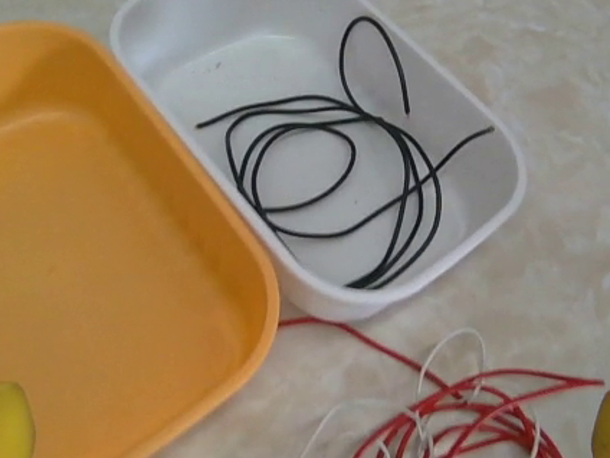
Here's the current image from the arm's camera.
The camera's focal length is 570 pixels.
The orange tray at x=75, y=277 is the target; the vertical direction the white tray at x=498, y=169 needs to travel in the image is down.
The horizontal direction the white tray at x=498, y=169 must move in the image to reach the orange tray at x=75, y=277 is left.
